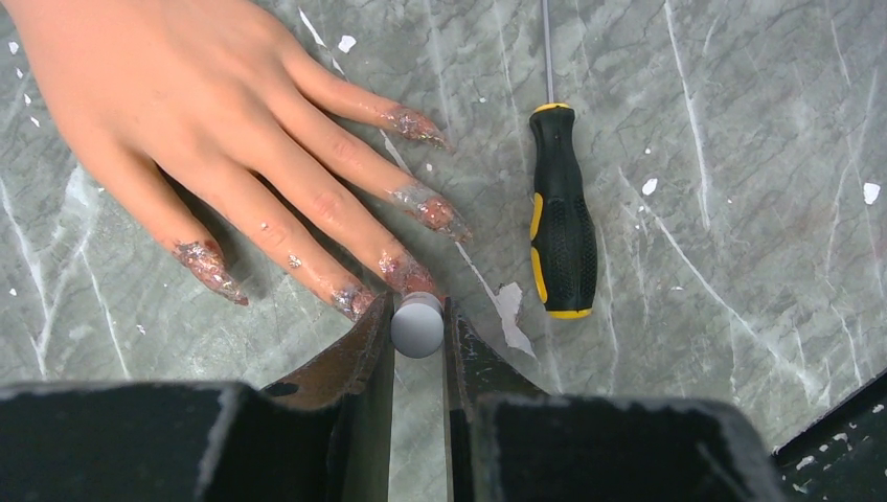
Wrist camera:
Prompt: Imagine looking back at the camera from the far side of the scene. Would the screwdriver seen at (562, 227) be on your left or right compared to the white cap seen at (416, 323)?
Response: left

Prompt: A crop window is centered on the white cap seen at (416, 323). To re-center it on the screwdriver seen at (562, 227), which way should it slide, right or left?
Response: right

